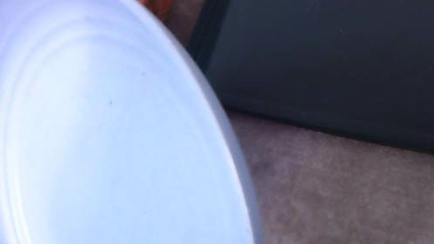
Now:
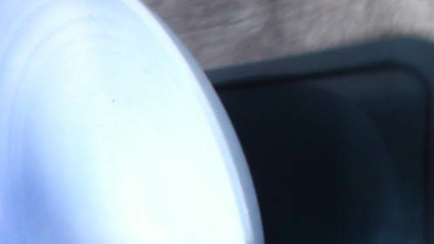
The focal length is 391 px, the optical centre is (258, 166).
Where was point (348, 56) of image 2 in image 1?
out of view
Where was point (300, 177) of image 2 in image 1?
out of view
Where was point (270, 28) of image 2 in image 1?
out of view
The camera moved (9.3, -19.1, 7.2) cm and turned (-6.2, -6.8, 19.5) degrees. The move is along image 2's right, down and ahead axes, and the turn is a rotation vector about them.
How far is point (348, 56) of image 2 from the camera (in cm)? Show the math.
Same point in image 1: out of view, so can't triangulate
Estimated depth ≈ 16.1 cm
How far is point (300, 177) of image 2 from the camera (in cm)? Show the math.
Same point in image 1: out of view, so can't triangulate
Estimated depth ≈ 17.5 cm
